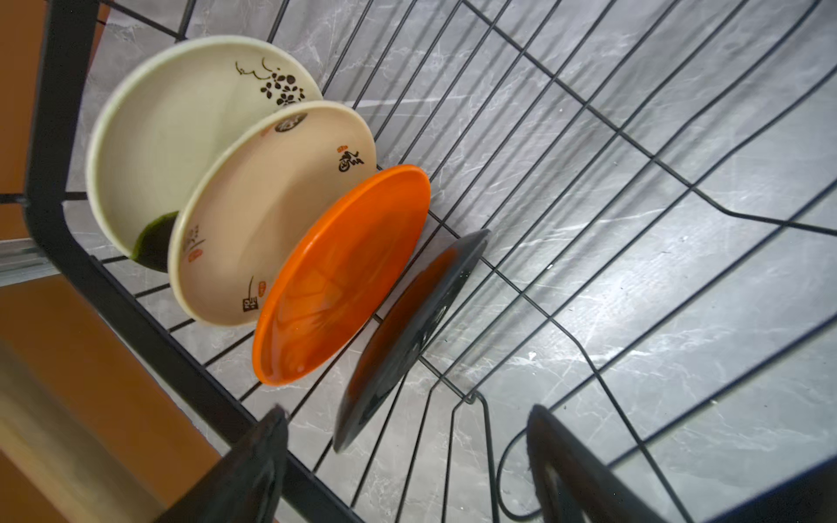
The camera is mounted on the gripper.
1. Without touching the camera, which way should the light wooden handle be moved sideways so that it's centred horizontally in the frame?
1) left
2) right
2) right
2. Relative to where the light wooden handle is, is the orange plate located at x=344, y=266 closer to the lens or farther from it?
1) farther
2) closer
1) farther
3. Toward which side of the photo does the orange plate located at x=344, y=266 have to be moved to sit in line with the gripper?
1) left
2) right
2) right
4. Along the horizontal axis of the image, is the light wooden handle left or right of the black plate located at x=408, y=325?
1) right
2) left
2) left
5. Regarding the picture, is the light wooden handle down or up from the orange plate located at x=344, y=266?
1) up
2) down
2) down
